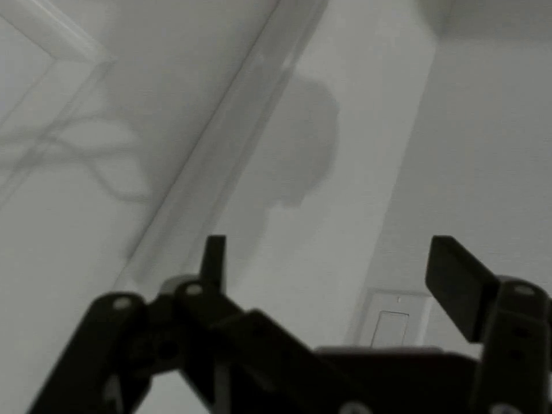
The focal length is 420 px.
Seen from the camera, the spot at (287, 392) lies at a depth of 0.07 m.
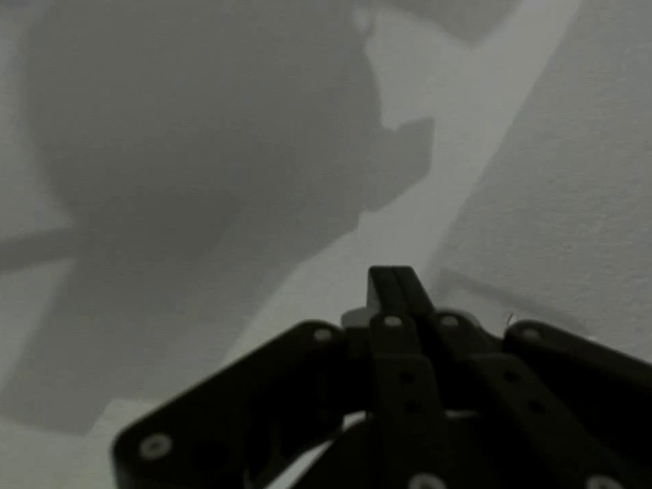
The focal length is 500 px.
Seen from the camera, the spot at (146, 459) lies at a depth of 0.08 m.
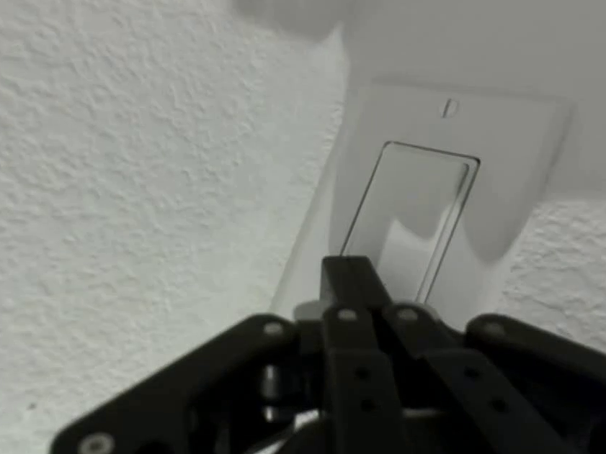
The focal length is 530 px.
Seen from the camera, the spot at (151, 426) lies at a depth of 0.09 m.
